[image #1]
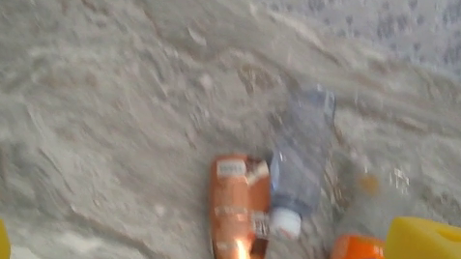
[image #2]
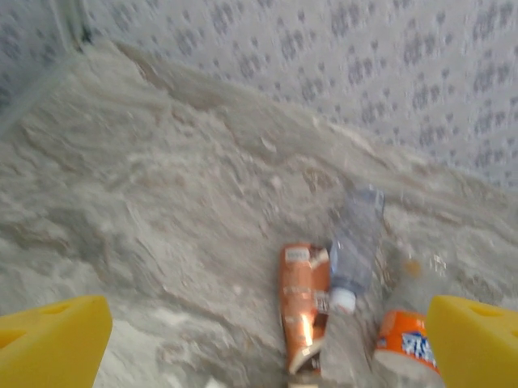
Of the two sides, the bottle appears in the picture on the right.
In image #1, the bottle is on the right.
